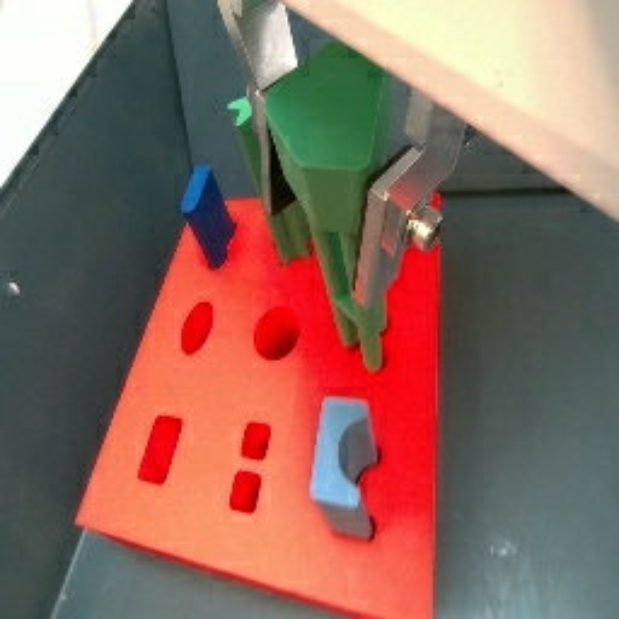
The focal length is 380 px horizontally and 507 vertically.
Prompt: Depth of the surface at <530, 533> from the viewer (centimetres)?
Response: Approximately 23.1cm.

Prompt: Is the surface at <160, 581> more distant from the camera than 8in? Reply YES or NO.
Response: YES.

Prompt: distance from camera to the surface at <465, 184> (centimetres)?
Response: Approximately 35.2cm.

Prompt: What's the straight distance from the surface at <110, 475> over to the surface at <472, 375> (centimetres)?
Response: Approximately 26.8cm.

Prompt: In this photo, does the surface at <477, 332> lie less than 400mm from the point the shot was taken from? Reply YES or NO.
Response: YES.

